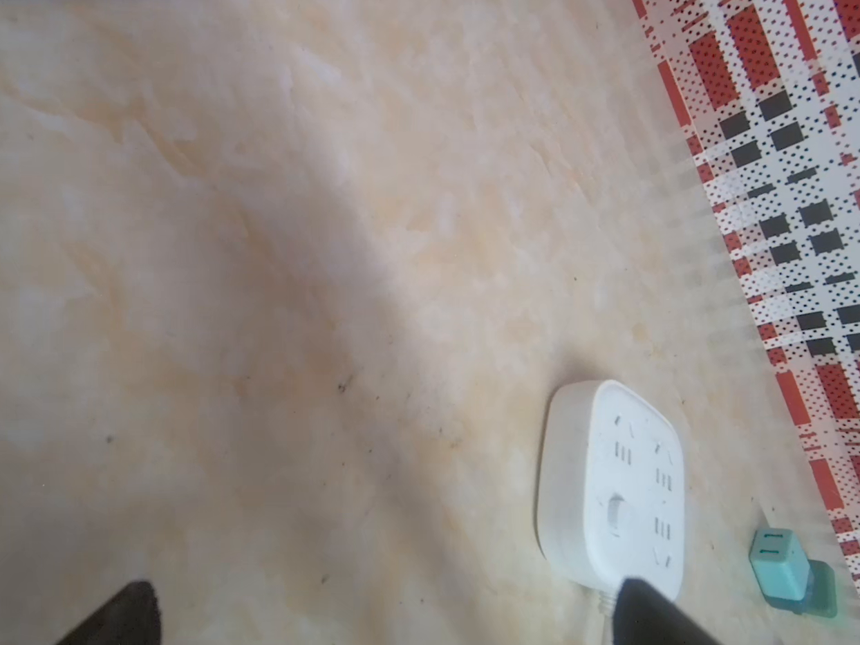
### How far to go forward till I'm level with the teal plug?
Roughly 19 centimetres

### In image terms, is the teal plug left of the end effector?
No

